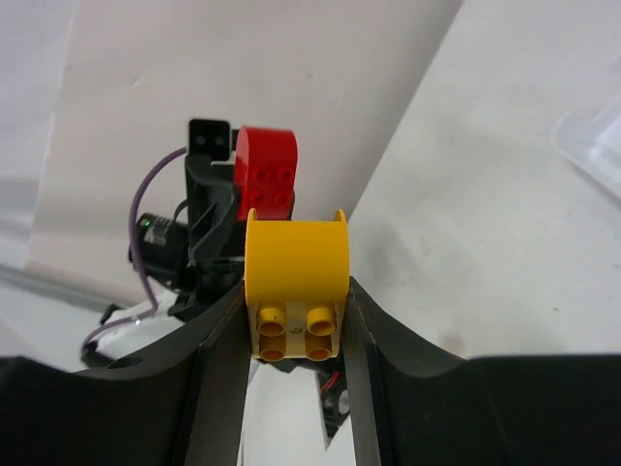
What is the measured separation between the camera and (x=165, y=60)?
0.632 meters

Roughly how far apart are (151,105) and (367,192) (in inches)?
16.02

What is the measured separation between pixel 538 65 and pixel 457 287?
9.23 inches

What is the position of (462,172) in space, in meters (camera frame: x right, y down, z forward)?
(0.171, -0.072, 0.436)

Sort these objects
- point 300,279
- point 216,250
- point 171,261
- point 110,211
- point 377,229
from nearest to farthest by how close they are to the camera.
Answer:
point 300,279
point 216,250
point 171,261
point 377,229
point 110,211

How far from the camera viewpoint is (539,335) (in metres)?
0.275

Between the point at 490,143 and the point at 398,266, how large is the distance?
0.606 ft

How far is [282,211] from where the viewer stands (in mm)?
266

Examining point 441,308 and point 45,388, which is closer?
point 45,388

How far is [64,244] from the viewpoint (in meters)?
0.751

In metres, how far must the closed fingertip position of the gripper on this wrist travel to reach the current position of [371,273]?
0.429

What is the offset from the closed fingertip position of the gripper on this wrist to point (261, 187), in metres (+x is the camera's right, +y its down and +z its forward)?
(-0.028, -0.051, 0.105)

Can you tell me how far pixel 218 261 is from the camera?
32.4cm

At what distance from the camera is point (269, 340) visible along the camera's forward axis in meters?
0.131

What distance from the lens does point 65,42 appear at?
0.605 metres

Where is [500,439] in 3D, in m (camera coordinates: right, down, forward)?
(0.015, 0.016, 0.030)

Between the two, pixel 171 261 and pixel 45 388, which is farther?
pixel 171 261

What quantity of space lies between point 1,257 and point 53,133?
1.072ft

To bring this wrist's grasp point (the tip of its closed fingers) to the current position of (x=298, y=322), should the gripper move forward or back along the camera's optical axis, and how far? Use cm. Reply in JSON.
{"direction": "back", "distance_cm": 2.1}

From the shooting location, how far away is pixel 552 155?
1.048 feet

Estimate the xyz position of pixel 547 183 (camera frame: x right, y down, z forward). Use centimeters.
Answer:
(19.5, -4.3, 31.5)

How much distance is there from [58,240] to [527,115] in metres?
0.811

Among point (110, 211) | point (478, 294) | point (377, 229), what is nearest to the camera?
point (478, 294)

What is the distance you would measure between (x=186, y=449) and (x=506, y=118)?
16.73 inches

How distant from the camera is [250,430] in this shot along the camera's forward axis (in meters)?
0.866

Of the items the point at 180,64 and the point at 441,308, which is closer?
the point at 441,308

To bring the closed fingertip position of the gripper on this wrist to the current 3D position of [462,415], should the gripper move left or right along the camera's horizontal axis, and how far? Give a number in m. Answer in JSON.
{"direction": "right", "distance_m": 0.020}
